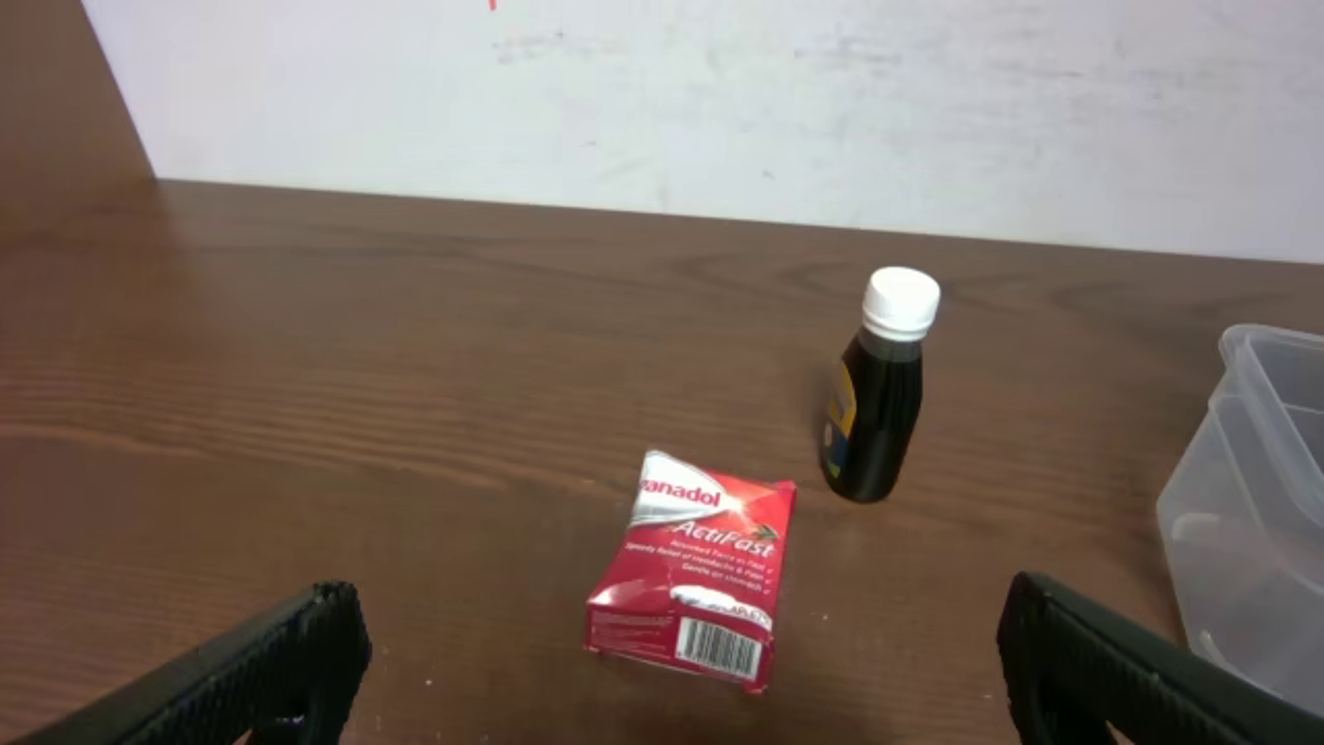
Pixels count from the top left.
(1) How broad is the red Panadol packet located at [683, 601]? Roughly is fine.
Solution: Around 61 mm
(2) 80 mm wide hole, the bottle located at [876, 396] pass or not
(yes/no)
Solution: Yes
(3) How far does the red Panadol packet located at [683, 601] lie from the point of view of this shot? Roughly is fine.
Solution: Around 241 mm
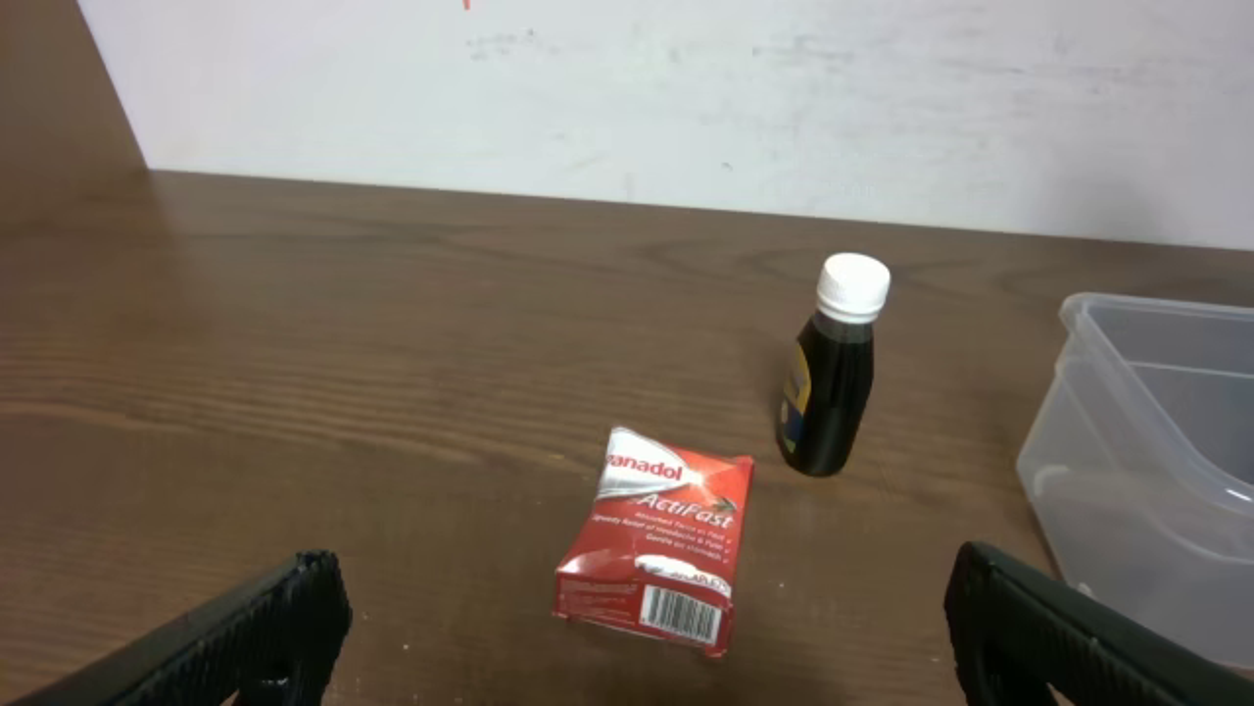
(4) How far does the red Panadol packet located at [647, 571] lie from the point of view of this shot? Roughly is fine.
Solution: Around 241 mm
